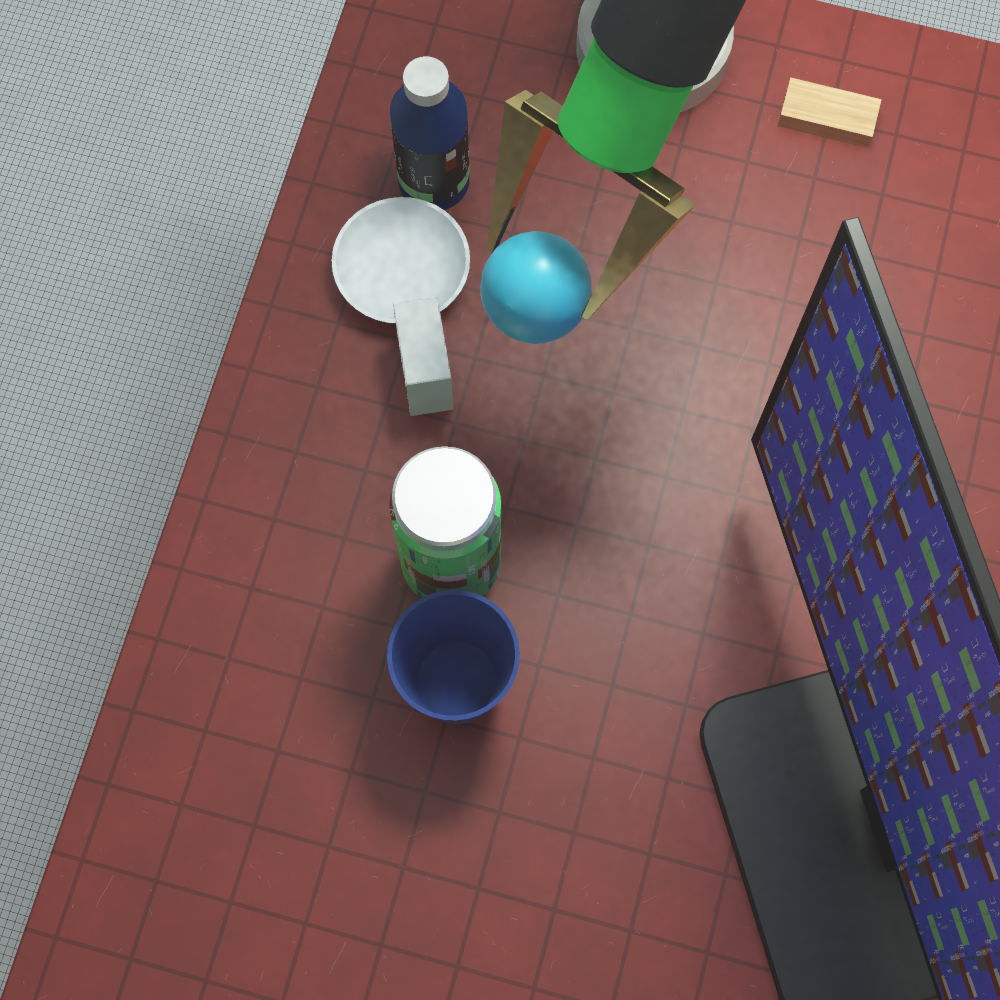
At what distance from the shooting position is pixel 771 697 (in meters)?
1.15

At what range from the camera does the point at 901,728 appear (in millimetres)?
959

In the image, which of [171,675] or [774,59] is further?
[774,59]

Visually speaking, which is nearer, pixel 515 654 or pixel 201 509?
pixel 515 654

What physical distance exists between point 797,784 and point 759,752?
0.03m

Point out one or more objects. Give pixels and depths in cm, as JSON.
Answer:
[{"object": "ball", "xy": [535, 287], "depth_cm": 99.7}, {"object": "bowl", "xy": [399, 256], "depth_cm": 125.5}]

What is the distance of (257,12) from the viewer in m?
2.25

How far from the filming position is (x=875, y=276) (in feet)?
2.70

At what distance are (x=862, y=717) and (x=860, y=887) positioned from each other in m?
0.14

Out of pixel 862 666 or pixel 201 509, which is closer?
pixel 862 666

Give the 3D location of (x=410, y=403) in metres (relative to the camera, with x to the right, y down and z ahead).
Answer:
(-0.062, -0.067, 1.198)

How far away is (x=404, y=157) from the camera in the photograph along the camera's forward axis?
120.6 cm

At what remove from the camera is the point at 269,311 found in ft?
4.09

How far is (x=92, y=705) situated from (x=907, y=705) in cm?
125.4

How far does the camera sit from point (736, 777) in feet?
3.73

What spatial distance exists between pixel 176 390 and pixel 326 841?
1057 millimetres

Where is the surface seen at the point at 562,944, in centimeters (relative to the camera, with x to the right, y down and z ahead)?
(4.0, 28.8, 111.5)

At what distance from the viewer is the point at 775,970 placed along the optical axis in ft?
3.61
